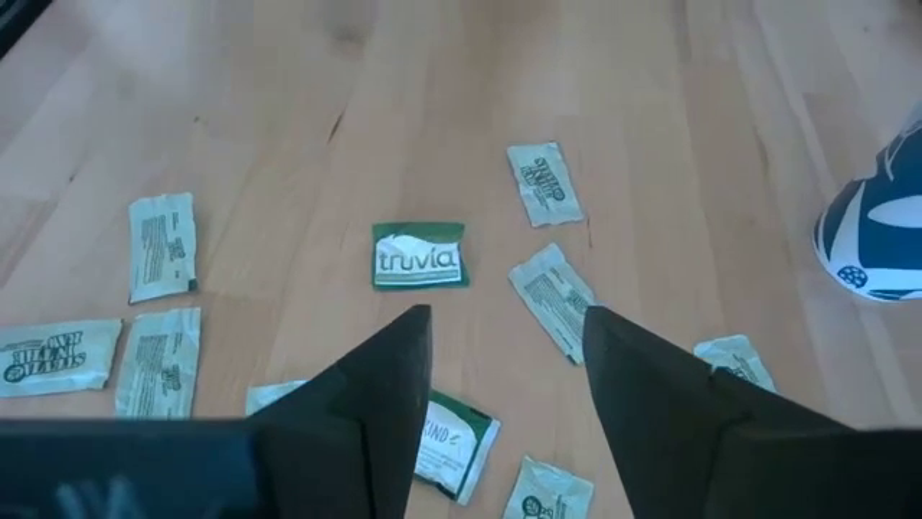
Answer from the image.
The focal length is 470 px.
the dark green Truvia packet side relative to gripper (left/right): Left
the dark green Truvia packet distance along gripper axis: 0.144m
